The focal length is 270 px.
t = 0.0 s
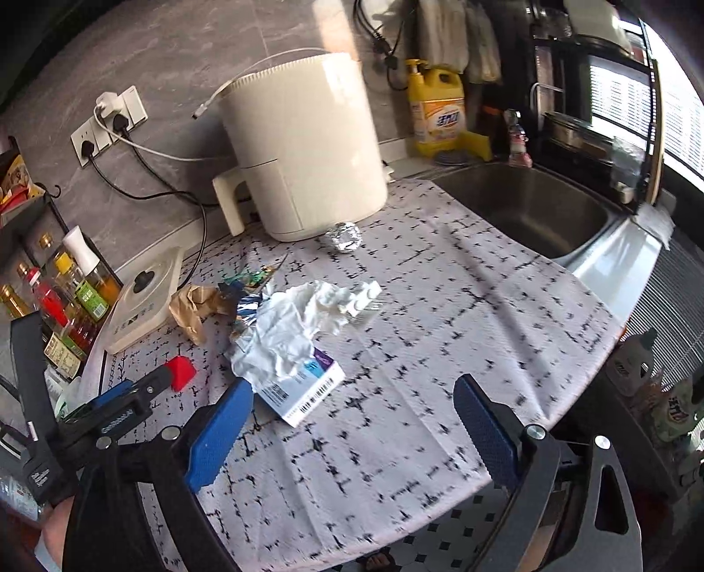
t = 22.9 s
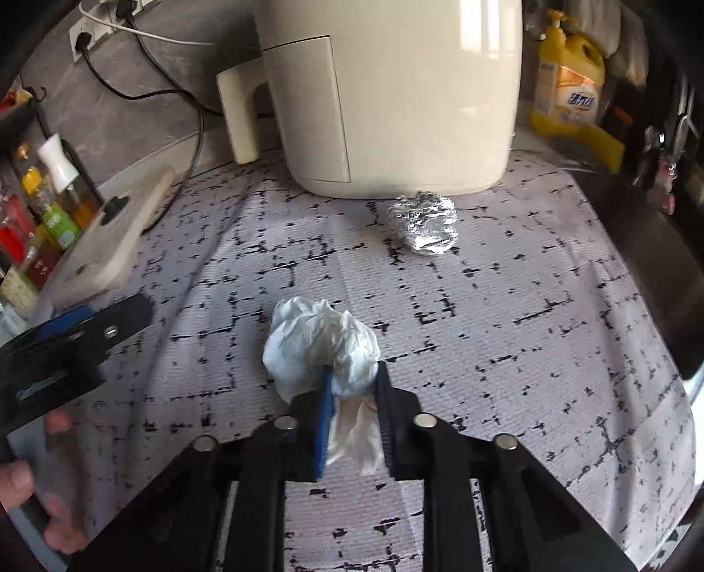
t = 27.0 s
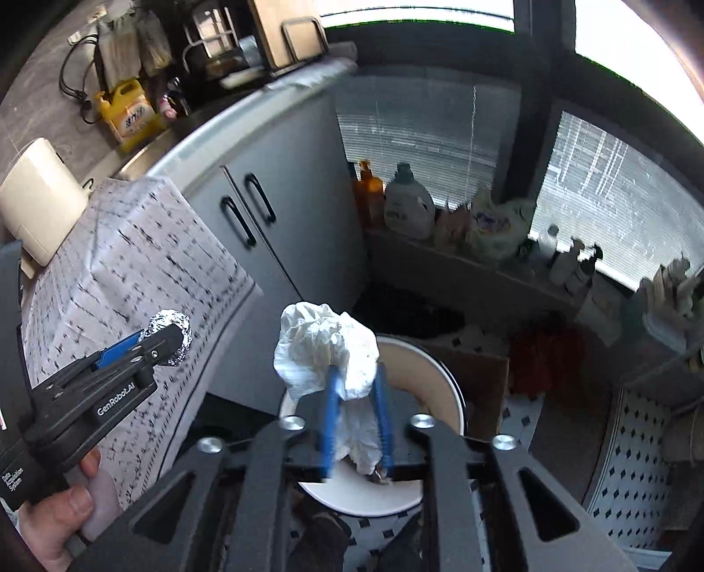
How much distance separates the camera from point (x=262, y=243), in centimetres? 51.5
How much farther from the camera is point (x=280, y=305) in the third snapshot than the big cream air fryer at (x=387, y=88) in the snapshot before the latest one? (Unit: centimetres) 52.7
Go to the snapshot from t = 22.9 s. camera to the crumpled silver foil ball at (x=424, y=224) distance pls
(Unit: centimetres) 15.1
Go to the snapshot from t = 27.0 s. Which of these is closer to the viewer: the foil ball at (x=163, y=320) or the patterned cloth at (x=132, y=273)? foil ball
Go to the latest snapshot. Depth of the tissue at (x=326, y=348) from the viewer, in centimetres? 12.5
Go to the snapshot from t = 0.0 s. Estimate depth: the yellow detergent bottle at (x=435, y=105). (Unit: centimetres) 46.3
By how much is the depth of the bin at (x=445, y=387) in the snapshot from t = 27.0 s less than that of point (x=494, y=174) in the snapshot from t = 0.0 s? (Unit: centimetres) 19.0
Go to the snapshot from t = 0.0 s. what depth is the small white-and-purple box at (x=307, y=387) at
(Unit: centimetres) 20.3
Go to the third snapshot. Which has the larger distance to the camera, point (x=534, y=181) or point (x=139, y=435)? point (x=534, y=181)
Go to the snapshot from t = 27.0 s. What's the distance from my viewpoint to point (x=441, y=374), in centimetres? 32.2
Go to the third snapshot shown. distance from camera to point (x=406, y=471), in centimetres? 6.3
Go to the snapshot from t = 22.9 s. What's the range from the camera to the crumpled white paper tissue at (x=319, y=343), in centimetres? 12.3
